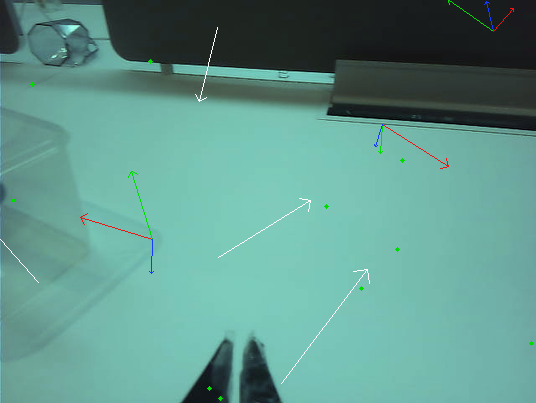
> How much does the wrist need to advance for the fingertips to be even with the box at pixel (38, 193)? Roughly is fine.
Approximately 16 cm.
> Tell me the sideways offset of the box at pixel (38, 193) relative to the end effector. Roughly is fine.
Left by 16 cm.
